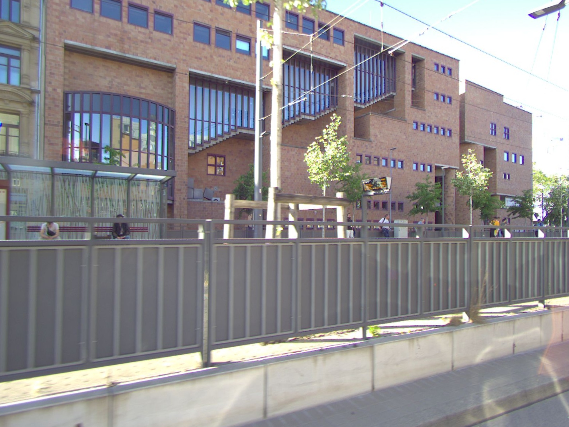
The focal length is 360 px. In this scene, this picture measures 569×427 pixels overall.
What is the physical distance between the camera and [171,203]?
1051 inches

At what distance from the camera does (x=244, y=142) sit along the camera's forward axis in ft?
111

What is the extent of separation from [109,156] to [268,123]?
20.6 metres

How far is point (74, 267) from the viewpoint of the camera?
32.1 ft

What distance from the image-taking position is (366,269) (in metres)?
3.16

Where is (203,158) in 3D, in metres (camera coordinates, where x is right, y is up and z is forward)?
(-7.25, 4.71, 31.65)

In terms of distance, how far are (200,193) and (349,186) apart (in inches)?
513

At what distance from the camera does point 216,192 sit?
32.2m

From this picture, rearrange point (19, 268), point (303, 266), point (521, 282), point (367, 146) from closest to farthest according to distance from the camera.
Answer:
1. point (303, 266)
2. point (521, 282)
3. point (19, 268)
4. point (367, 146)

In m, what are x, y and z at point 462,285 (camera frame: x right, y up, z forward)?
(1.85, -0.72, 3.85)

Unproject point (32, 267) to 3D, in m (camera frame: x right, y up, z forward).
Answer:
(-6.71, -1.37, 9.19)

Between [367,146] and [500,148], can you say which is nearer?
[367,146]

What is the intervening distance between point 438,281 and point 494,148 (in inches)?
2423

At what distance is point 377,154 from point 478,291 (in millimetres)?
35630

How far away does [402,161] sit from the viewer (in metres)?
40.1

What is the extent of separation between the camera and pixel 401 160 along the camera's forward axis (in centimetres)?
4013

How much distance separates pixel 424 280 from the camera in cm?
356

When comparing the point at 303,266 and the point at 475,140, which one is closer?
the point at 303,266

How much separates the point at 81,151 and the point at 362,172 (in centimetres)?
2310

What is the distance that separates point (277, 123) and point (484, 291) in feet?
8.94

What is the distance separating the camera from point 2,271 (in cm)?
879

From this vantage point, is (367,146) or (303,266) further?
(367,146)

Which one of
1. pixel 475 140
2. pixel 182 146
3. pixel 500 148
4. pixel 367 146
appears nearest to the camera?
pixel 182 146
